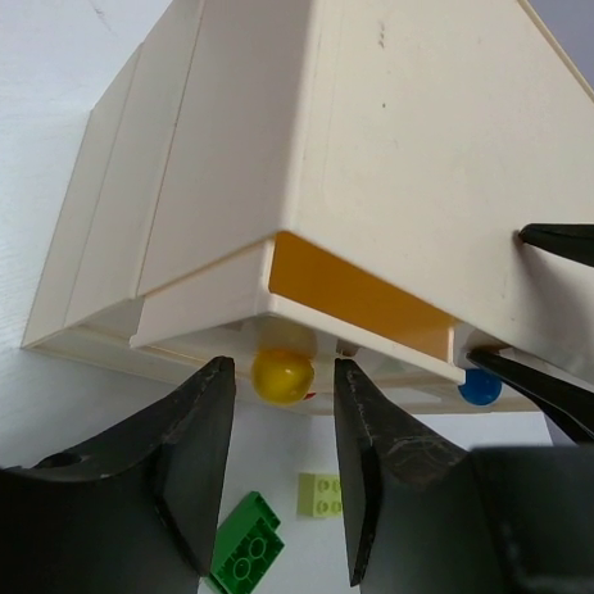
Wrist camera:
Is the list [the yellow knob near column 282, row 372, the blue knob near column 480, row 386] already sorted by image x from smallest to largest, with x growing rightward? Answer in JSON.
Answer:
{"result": "yes"}
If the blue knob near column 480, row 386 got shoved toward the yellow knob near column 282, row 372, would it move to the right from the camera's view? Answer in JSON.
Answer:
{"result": "no"}
